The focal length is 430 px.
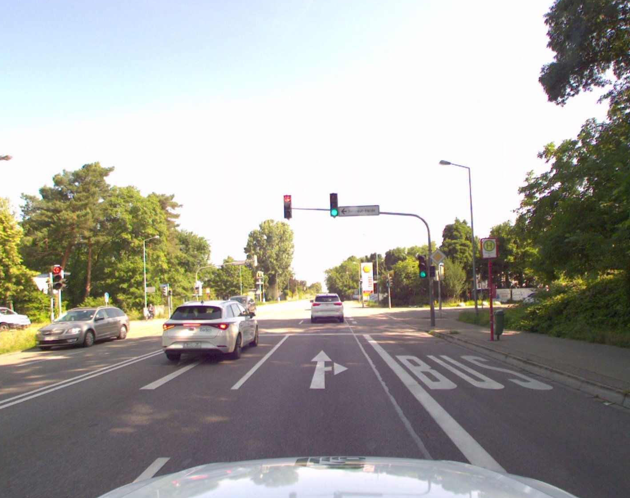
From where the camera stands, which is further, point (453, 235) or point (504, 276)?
point (453, 235)

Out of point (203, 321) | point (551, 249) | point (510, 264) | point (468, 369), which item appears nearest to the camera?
point (468, 369)

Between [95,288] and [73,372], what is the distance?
4964cm

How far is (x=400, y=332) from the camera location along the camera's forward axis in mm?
17366

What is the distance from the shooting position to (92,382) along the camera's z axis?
778 centimetres

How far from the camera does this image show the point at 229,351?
1004cm

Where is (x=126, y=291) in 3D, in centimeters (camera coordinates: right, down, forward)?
(-2050, 472, 4736)

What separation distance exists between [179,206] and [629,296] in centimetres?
5507

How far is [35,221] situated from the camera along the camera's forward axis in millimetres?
47414

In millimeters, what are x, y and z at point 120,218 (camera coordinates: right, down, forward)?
(-20627, -3082, 47027)

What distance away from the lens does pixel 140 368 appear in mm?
9194

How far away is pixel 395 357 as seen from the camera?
10.2m

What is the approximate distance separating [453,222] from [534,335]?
139ft

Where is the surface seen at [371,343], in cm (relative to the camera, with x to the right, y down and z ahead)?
(183, 296, 1339)

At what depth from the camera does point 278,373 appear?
324 inches

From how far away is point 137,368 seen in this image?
918 cm

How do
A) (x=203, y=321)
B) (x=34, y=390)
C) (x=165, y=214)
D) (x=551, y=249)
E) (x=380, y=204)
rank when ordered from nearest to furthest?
(x=34, y=390)
(x=203, y=321)
(x=380, y=204)
(x=551, y=249)
(x=165, y=214)

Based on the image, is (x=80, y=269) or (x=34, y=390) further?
(x=80, y=269)

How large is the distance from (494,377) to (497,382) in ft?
1.42

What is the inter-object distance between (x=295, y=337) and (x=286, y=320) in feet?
34.4

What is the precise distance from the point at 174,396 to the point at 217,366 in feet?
9.18

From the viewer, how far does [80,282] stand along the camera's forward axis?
52.5m
